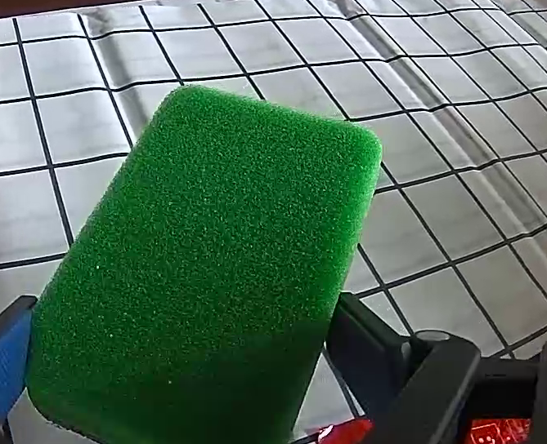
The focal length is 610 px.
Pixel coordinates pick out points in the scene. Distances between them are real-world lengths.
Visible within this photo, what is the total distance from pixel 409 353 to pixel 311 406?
4.43 inches

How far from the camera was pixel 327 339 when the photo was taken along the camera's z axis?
0.142 m

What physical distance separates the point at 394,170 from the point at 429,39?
0.149m

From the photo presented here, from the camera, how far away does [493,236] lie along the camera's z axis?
0.935 ft

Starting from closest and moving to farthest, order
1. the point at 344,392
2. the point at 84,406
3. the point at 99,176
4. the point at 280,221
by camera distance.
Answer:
the point at 84,406, the point at 280,221, the point at 344,392, the point at 99,176

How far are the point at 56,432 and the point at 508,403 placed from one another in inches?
5.61

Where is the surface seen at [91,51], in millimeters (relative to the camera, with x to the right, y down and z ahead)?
(-96, -91, 306)

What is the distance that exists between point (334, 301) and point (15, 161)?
168 mm

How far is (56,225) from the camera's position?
0.757 ft

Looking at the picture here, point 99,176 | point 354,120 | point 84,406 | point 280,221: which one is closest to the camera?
point 84,406

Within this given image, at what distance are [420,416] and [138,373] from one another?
0.239 ft

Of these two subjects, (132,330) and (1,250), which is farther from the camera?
(1,250)

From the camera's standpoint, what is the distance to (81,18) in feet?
1.067

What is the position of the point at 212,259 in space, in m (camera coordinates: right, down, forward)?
(-0.014, 0.009, 0.145)

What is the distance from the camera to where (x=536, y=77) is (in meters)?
0.398

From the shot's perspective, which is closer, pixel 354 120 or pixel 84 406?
pixel 84 406

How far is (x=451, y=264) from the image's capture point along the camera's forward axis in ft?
0.876

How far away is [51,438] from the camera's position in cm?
17.7

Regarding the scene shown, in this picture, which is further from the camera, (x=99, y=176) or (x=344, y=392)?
(x=99, y=176)

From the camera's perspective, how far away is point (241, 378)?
13.2cm

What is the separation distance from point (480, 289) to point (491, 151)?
10.2 centimetres

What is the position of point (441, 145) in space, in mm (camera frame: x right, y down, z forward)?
(92, -39, 321)

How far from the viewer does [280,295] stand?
0.141 m
